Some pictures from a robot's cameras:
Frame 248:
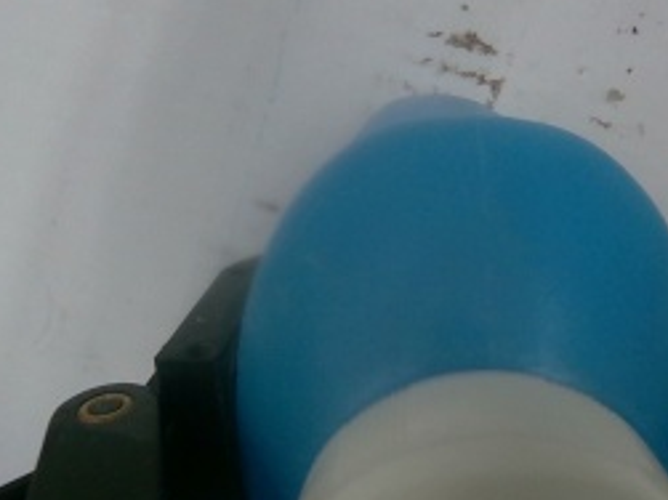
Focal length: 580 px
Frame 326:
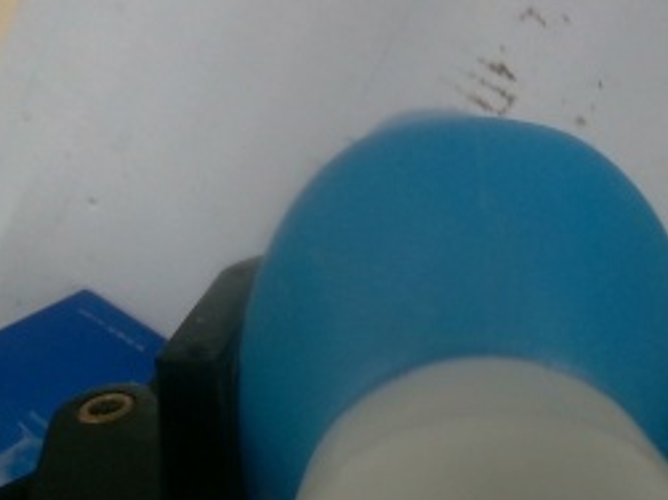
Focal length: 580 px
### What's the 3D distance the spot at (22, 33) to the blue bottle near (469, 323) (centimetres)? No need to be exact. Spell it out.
Thirty-nine centimetres

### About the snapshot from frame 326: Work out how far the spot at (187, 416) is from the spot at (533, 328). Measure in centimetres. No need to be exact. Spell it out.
Five centimetres

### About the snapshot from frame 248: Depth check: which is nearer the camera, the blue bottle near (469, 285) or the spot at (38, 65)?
The blue bottle near (469, 285)

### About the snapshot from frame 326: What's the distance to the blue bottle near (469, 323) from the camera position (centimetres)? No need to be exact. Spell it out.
Seven centimetres

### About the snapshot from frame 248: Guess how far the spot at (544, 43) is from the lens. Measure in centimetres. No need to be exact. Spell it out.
Twenty centimetres

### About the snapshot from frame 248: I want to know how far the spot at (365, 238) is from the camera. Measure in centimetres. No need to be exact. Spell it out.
Eight centimetres

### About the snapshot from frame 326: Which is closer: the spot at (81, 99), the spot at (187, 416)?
The spot at (187, 416)

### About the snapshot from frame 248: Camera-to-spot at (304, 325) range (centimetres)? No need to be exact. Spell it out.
Seven centimetres

